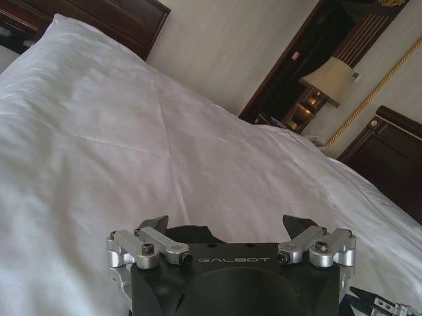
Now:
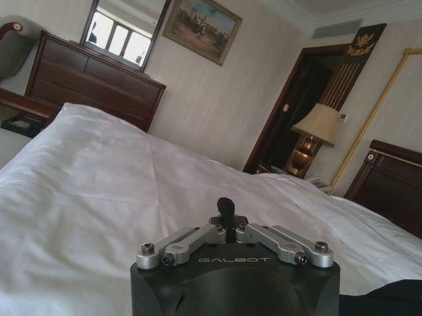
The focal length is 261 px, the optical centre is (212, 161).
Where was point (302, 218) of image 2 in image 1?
[302, 180]
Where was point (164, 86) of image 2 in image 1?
[168, 10]
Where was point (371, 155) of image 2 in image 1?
[375, 121]
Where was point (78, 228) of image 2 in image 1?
[84, 180]
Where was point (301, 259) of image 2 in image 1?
on the gripper
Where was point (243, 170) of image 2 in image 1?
[240, 117]
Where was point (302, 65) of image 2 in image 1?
[324, 9]
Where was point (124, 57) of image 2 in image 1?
out of view
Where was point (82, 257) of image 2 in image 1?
[92, 219]
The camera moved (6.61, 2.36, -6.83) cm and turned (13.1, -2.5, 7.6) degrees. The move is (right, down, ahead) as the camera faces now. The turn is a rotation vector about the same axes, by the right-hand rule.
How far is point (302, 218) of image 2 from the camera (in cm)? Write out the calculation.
In image 1: (302, 180)
Lens distortion: small
Corrected for the turn = (302, 180) rotated by (-13.1, 2.5, -7.6) degrees = (325, 229)
Disparity in x = 325 - 302 = 23 px
Pixels from centre = 325 - 212 = 113 px
Depth = (focal length * move right - pixels from centre * move ahead) / disparity = (261 * 6.61 - 113 * (-6.83)) / 23 = (1725.21 - (-771.79)) / 23 = 2497 / 23 = 108.6 cm
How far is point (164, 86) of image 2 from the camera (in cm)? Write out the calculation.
In image 1: (168, 10)
Lens distortion: small
Corrected for the turn = (168, 10) rotated by (-13.1, 2.5, -7.6) degrees = (169, 88)
Disparity in x = 169 - 164 = 5 px, too small to triangulate
Depth by eye: about 272.9 cm
